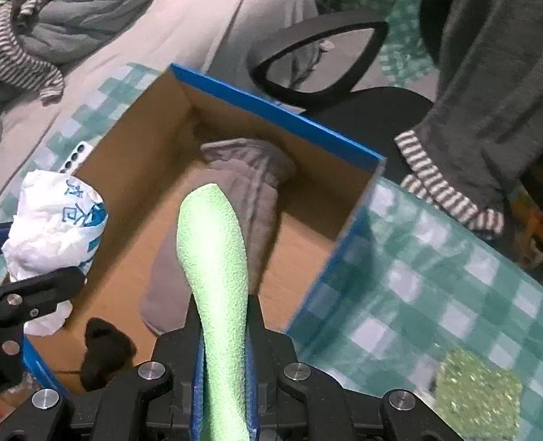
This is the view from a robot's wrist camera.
<question>Is the green glittery sponge at (479,394) farther from the camera than the green checked tablecloth at (459,305), or is it the other way around?</question>
<answer>The green checked tablecloth</answer>
<question>Order the spot at (60,87) and the folded light green cloth at (215,277) by distance to the camera: which is closest?</question>
<answer>The folded light green cloth at (215,277)</answer>
<question>What depth does the camera see the spot at (167,130) at? A rough figure will do. Say it as you would aloud.</question>
<answer>Thirty-five centimetres</answer>
<question>Need depth of the spot at (135,25) from the camera. A rough figure will do. Say it as you would aloud.</question>
<answer>Ninety centimetres</answer>
